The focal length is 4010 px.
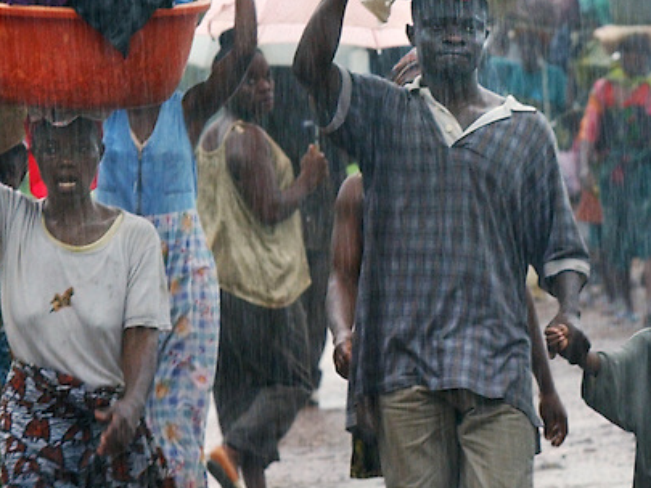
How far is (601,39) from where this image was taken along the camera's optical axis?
87.6ft

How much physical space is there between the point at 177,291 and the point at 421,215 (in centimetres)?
275

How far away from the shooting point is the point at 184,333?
1255cm

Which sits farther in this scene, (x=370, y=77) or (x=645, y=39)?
(x=645, y=39)

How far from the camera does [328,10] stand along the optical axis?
956 centimetres

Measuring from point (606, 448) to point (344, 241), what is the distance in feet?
27.4

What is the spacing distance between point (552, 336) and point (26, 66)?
1.49 metres

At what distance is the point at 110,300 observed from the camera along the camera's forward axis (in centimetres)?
986

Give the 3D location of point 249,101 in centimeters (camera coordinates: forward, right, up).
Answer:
(1472, -28, 52)

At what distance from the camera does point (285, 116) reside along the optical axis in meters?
17.8

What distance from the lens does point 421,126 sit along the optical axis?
32.8ft

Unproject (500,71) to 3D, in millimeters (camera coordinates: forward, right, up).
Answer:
(25943, 1134, 1120)

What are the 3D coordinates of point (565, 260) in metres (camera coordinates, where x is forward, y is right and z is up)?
(10.17, 0.61, -0.04)

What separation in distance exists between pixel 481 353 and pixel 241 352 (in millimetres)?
6091

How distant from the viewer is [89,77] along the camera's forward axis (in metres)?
9.39

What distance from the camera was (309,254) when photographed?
19.0m

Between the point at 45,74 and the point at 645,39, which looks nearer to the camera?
the point at 45,74

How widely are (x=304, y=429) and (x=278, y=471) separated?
2160 mm

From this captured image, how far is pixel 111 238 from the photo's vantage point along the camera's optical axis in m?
9.91

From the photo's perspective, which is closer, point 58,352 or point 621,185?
point 58,352

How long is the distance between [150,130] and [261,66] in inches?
63.4
